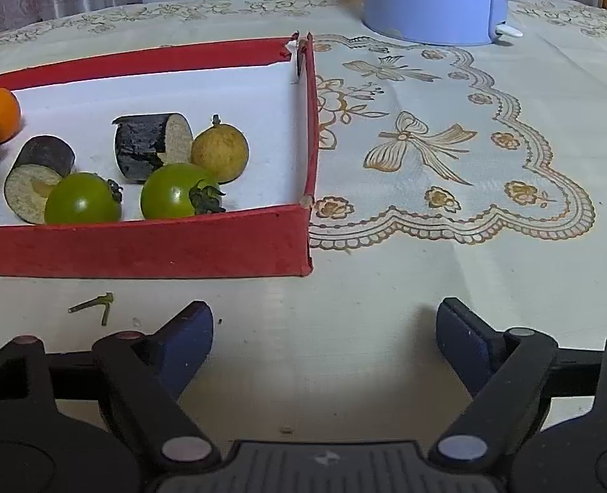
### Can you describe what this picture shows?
A gripper's two fingers are over a cloth-covered table, near a shallow red-sided box holding fruit and cut vegetable pieces.

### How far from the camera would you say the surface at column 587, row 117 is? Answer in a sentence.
Seen from the camera, the surface at column 587, row 117 lies at a depth of 0.284 meters.

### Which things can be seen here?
Red-sided box, green fruits, dark-skinned cut pieces, yellowish-brown fruit, orange item, blue object, tablecloth, stem, gripper

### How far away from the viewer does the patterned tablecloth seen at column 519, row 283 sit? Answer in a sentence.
The patterned tablecloth seen at column 519, row 283 lies at roughly 0.177 meters from the camera.

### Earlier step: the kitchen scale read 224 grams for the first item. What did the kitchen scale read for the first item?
The scale read 224 grams.

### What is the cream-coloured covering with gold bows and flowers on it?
It is a tablecloth.

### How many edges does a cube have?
A cube has 12 edges.

